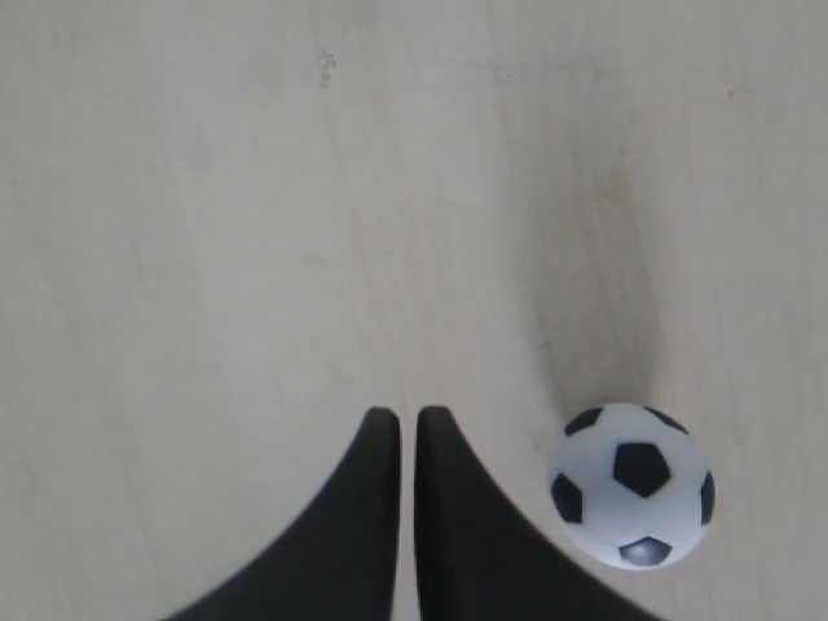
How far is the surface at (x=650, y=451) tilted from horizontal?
approximately 44°
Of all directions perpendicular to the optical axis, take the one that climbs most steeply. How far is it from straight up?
approximately 78°
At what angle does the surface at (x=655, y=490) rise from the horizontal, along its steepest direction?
approximately 22°
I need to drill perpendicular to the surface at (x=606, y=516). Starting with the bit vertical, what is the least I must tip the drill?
approximately 22°
